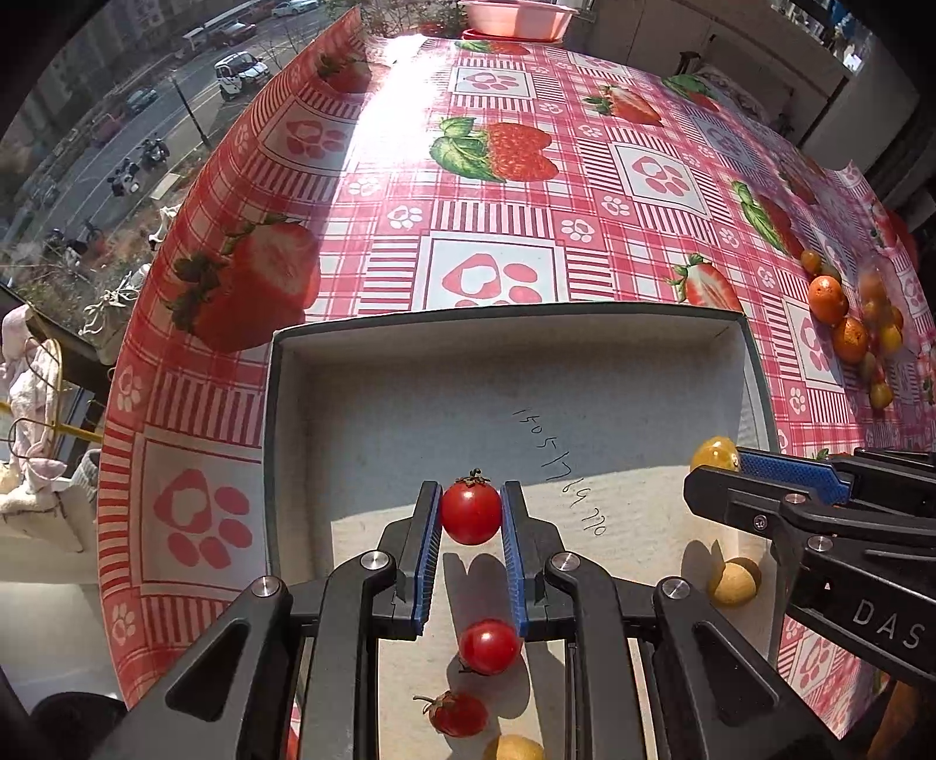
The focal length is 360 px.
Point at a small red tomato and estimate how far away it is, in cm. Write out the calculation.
Location: (469, 505)
Edges: (451, 485), (491, 537)
Span in the image = √((491 − 451)² + (537 − 485)²) = 66 px
Actual span ≈ 2.1 cm
Depth = focal length × actual span / span in the image = 360 × 2.1 / 66 = 11.5 cm
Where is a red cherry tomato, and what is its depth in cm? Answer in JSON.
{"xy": [489, 645], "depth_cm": 10.5}
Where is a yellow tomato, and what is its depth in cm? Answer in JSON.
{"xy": [719, 452], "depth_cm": 11.6}
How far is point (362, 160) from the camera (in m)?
0.189
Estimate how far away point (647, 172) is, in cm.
20.0
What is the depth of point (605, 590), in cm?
6.6
